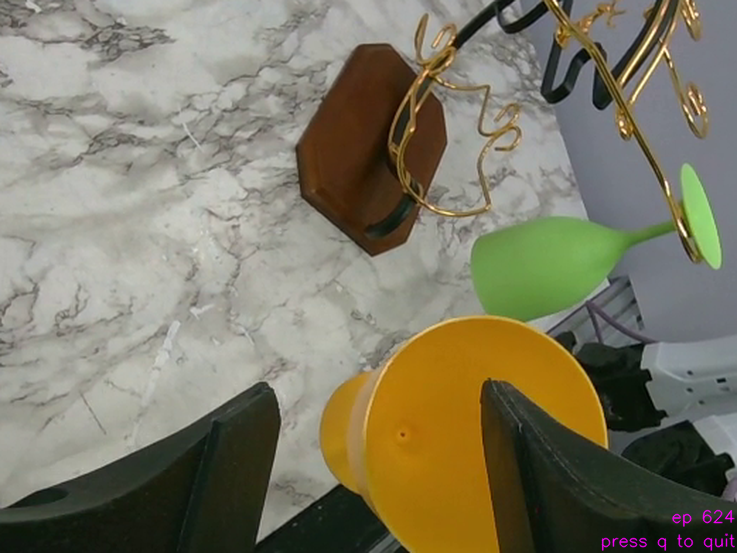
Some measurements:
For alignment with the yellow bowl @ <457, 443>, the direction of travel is right.
